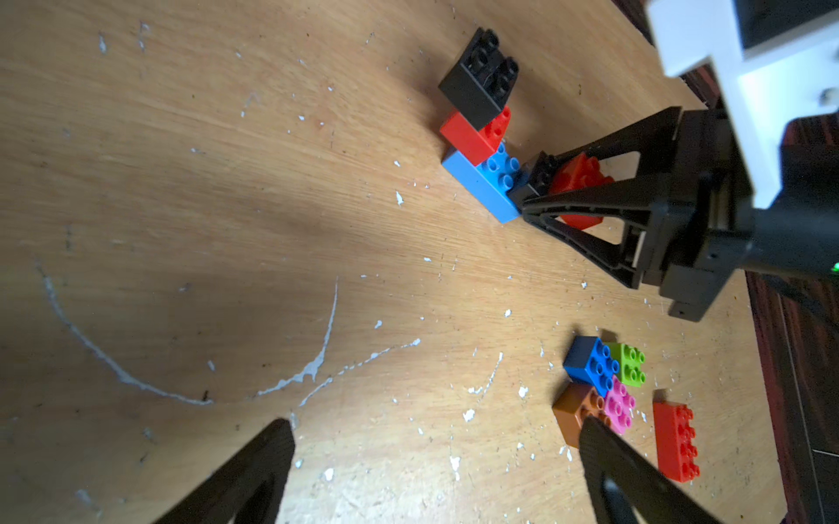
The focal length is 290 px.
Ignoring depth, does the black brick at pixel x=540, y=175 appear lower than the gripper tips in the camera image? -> No.
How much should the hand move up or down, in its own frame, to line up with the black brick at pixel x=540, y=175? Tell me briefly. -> 4.9 cm up relative to the gripper axis.
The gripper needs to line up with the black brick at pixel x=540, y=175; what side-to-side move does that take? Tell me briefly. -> My estimate is 7.4 cm to the right.
